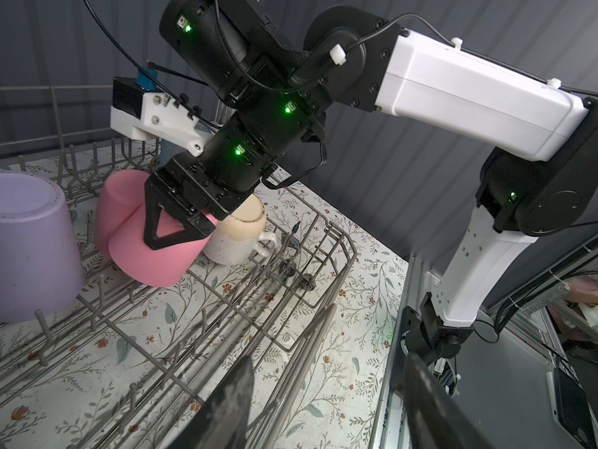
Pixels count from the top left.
### Estimate the camera's range to the lilac cup located at (34, 276).
Estimated at 0.239 metres.

### Which way should the end effector shift to line up with the pink cup located at (122, 194), left or right?
Confirmed: left.

### How much do the fingers need to go left or right to get in line with the beige cup located at (236, 236)?
About 0.132 metres to the left.

### the depth at the beige cup located at (236, 236)?
0.376 metres from the camera.

### distance left right from fingers to the lilac cup located at (34, 276)?
About 0.277 metres to the left.

